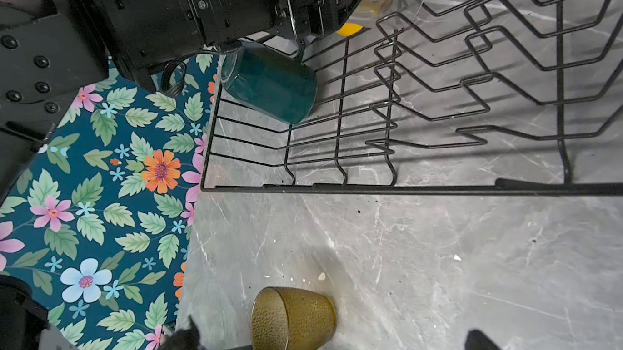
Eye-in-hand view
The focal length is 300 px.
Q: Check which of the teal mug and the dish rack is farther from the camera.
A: For the teal mug versus the dish rack, the deeper object is the teal mug.
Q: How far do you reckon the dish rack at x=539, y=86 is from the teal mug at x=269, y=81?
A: The dish rack at x=539, y=86 and the teal mug at x=269, y=81 sit about 28.1 cm from each other.
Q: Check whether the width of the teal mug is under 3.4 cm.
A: no
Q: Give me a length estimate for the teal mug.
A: The overall length of the teal mug works out to 12.7 cm.
